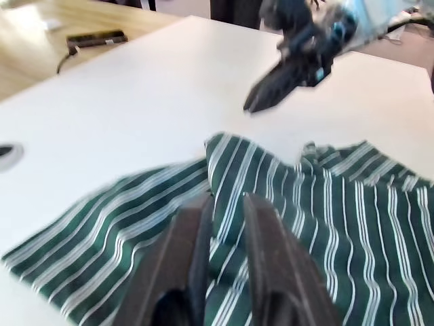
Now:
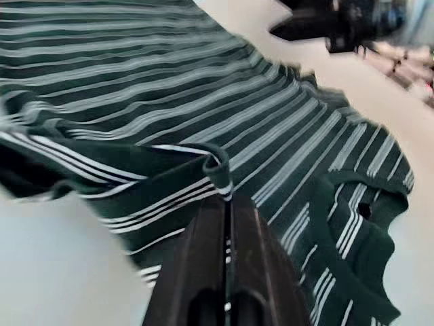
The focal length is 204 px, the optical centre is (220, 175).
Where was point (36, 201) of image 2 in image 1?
out of view
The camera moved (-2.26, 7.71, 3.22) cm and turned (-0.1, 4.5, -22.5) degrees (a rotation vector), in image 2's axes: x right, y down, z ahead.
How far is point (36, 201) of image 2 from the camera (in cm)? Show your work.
Match in image 1: out of view, so can't triangulate
Estimated depth ≈ 10.7 cm
